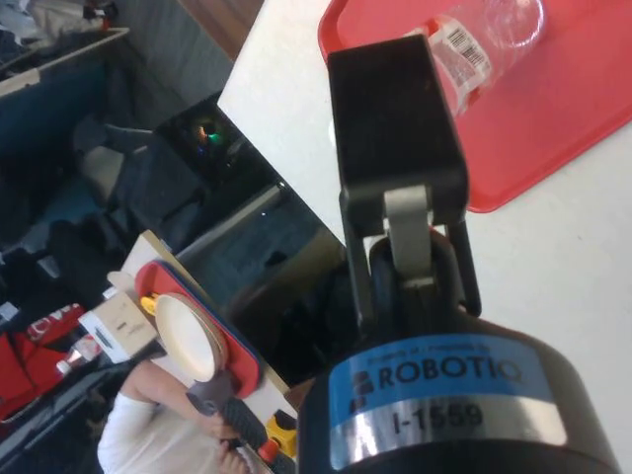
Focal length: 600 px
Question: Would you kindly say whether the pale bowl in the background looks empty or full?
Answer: Empty

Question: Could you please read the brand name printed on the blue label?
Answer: ROBOTIQ

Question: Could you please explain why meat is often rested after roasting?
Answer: Resting helps the meat keep more of its juices when it is cut.

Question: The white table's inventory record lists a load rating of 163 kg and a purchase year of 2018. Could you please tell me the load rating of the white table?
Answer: 163 kg

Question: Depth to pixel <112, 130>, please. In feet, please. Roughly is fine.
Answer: 9

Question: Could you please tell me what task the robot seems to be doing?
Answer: Handling a bottle on a tray

